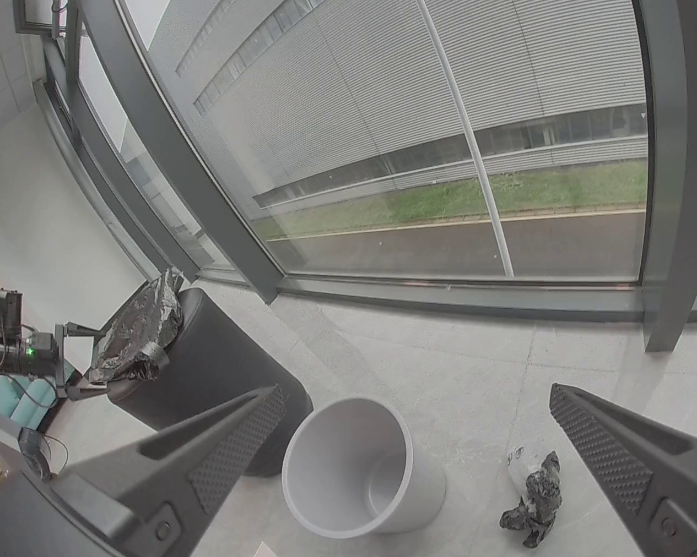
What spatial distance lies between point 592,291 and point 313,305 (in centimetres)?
99.5

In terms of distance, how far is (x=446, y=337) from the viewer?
744 mm

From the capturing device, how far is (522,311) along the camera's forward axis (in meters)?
0.625

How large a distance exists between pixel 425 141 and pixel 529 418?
0.624 m

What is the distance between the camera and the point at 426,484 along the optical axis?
1.248 feet

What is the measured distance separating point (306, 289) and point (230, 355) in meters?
0.637

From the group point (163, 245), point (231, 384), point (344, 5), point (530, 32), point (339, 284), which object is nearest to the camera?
point (530, 32)

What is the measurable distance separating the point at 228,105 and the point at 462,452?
3.712ft

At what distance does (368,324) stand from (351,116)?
63.4 cm

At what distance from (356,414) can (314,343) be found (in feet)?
1.784

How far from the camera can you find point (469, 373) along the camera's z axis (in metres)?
0.634

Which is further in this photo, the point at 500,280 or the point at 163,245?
the point at 163,245

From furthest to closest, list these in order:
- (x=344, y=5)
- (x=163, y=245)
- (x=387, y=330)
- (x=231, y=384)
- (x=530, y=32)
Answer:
(x=163, y=245), (x=387, y=330), (x=231, y=384), (x=344, y=5), (x=530, y=32)

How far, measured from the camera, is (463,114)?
459 millimetres

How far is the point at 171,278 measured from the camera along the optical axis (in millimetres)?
625

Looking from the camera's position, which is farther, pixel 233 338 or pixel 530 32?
pixel 233 338

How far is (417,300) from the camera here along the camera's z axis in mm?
844

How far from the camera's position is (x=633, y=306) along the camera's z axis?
1.415ft

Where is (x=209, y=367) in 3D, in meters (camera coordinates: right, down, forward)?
(-0.286, 0.181, 0.563)

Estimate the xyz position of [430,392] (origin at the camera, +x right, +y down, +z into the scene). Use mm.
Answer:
(190, 282, 658)

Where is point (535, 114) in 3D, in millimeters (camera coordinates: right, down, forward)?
(317, -286, 378)

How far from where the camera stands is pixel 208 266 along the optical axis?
2.343 meters

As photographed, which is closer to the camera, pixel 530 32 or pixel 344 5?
pixel 530 32
